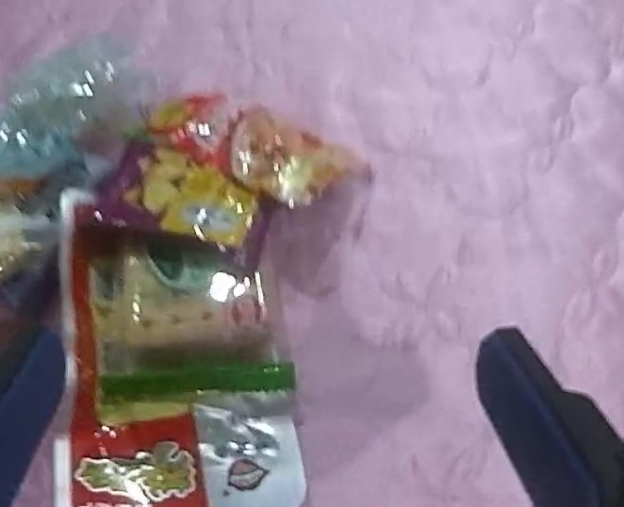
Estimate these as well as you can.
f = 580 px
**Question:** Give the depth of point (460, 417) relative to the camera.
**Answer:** 0.197 metres.

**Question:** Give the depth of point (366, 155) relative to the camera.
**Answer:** 0.253 metres.

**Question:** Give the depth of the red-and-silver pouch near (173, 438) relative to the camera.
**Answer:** 0.191 metres.

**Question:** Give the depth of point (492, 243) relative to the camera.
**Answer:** 0.229 metres.

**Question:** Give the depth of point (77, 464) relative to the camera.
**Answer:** 0.181 metres.

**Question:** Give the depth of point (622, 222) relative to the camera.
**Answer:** 0.228 metres.

